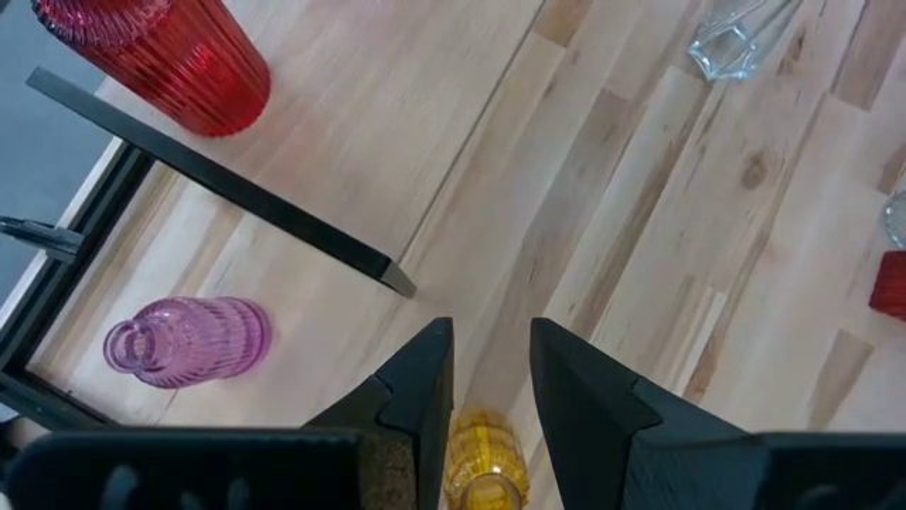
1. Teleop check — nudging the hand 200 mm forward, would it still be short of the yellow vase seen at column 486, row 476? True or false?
false
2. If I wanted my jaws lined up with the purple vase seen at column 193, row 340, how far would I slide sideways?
Roughly 179 mm left for the purple vase seen at column 193, row 340.
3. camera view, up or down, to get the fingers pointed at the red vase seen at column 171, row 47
The gripper should go up.
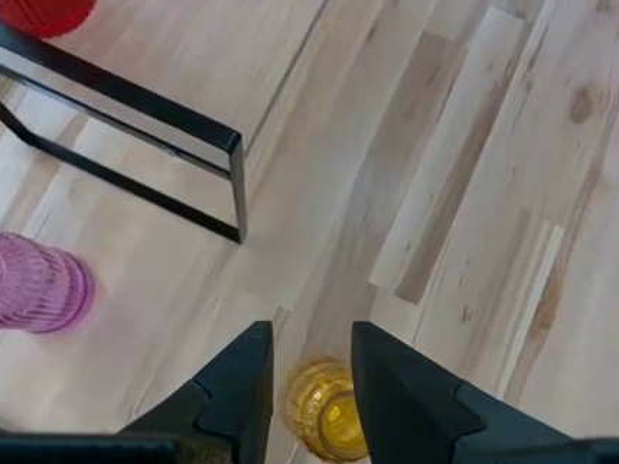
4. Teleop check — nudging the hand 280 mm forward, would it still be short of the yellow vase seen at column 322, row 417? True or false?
false
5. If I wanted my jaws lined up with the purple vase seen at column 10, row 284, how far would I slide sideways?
Roughly 167 mm left for the purple vase seen at column 10, row 284.
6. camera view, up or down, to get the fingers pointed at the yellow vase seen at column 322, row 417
The gripper should go down.
